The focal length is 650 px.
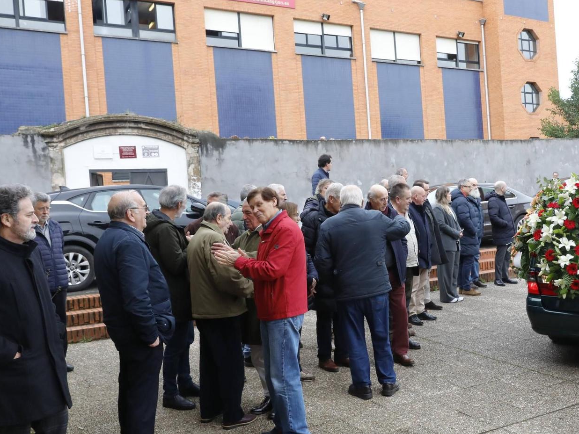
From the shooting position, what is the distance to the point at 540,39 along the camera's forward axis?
3374 cm

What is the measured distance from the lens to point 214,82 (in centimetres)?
2648

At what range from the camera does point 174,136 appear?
16539mm

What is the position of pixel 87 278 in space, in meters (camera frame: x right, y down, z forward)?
(-3.00, 0.92, 10.01)

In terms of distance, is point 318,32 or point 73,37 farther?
point 318,32

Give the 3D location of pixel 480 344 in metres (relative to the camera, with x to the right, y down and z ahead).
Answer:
(2.10, 1.41, 6.98)

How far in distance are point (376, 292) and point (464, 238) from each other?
16.7ft

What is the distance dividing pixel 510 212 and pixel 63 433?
34.4 ft

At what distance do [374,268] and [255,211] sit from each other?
1338 millimetres

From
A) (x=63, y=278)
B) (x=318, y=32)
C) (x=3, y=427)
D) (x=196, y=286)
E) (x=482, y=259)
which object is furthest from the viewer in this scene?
(x=318, y=32)

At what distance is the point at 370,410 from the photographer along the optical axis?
514 cm

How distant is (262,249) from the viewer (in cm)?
458

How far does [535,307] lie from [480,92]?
28.9 metres

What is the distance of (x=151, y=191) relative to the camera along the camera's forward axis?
11694mm

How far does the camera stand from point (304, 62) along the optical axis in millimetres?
28197

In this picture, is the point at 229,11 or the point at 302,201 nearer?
the point at 302,201

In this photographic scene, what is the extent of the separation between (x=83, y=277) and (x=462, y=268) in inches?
229

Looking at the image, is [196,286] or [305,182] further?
[305,182]

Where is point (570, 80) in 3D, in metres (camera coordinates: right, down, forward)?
(14.46, -7.06, 32.28)

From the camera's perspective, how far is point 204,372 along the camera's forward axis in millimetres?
5241

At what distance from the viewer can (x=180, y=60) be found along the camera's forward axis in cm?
2582

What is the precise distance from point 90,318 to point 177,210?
355cm

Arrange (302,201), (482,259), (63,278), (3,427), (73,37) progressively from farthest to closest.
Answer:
(73,37)
(302,201)
(482,259)
(63,278)
(3,427)
